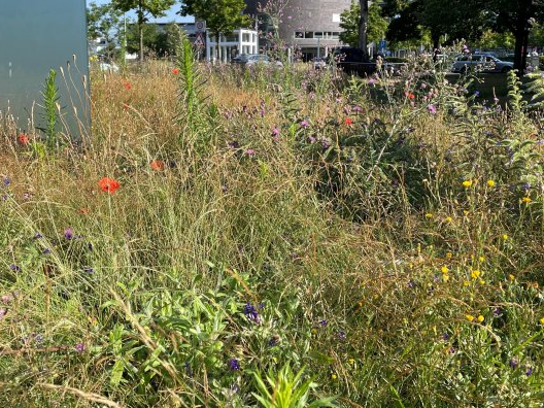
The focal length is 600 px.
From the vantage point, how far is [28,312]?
1.97m

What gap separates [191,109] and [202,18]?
35.8 metres

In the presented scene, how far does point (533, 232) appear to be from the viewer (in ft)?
9.43

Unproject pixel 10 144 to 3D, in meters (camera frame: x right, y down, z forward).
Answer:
(-1.78, -0.40, 3.93)

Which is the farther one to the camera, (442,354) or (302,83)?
(302,83)

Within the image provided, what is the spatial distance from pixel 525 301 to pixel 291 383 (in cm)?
136

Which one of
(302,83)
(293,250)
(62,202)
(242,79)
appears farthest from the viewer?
(242,79)

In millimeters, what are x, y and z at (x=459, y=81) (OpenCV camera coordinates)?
(1414, -930, 4594)

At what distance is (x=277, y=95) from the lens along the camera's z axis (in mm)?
4968

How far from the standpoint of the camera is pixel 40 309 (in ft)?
6.86

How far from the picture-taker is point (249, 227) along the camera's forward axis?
2883mm

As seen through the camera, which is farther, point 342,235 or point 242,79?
point 242,79

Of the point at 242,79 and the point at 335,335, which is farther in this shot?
the point at 242,79

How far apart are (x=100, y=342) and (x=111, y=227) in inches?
31.8

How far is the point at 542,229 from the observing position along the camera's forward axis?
277 cm

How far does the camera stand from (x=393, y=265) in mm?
2171

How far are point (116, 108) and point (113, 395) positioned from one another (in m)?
4.57

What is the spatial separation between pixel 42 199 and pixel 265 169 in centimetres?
119

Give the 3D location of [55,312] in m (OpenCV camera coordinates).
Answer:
(-0.75, 0.38, 2.03)

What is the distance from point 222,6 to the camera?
38.2 meters

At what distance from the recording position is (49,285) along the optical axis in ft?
6.96

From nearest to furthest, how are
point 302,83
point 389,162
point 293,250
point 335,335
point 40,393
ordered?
point 40,393
point 335,335
point 293,250
point 389,162
point 302,83

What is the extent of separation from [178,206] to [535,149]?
87.6 inches
